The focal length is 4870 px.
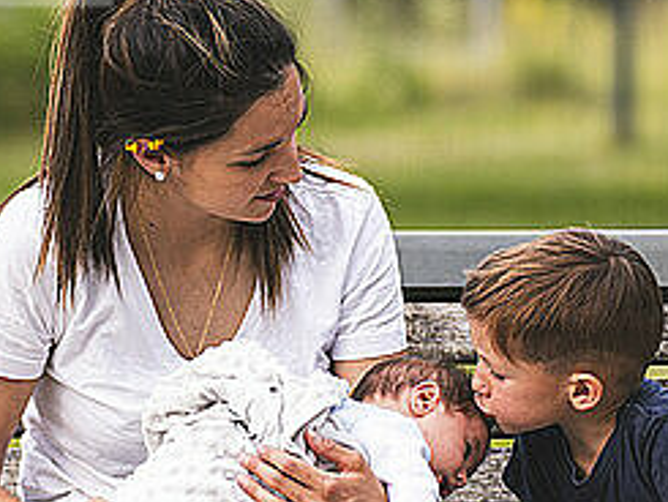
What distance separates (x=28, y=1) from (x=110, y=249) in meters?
37.5

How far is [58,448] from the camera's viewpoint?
255 inches

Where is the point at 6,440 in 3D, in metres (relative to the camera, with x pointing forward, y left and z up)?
(6.27, 0.42, -0.24)

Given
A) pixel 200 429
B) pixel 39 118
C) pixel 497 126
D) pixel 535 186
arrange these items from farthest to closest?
1. pixel 497 126
2. pixel 535 186
3. pixel 39 118
4. pixel 200 429

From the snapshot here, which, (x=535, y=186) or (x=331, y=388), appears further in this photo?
(x=535, y=186)

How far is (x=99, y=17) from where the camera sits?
20.4ft

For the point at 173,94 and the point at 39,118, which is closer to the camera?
the point at 173,94

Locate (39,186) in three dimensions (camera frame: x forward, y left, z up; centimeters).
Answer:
(637, 38, 8)

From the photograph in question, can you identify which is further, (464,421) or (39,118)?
(39,118)

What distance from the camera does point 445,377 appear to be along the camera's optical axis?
6.20 meters

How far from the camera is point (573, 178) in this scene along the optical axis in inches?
1289

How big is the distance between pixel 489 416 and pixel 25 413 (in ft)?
2.43

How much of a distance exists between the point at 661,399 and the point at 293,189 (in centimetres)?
77

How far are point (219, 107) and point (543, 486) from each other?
0.67 metres

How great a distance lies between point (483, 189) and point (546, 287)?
25051 millimetres

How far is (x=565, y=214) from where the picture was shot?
2761cm

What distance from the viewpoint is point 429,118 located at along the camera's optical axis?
48005mm

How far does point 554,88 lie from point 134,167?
146ft

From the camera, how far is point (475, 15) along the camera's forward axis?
6133 cm

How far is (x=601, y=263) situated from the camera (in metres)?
6.01

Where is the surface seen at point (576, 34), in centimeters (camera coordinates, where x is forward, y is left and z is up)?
(5290, -263, 235)

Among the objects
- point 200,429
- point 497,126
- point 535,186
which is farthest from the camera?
point 497,126

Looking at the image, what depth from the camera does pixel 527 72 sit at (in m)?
51.1
